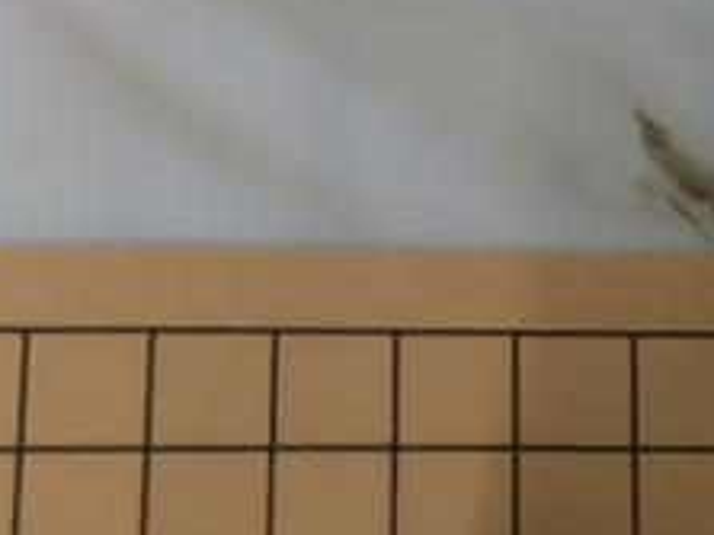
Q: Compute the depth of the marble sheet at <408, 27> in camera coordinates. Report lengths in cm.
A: It's about 29.0 cm away.
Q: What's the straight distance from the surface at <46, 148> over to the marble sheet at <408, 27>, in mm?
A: My estimate is 75 mm.
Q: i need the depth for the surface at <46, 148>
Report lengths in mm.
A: Estimated at 287 mm.
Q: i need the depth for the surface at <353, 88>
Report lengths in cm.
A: The depth is 28.8 cm.
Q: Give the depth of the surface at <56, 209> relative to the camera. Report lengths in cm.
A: Its depth is about 28.6 cm.
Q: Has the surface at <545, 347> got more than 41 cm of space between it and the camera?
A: no
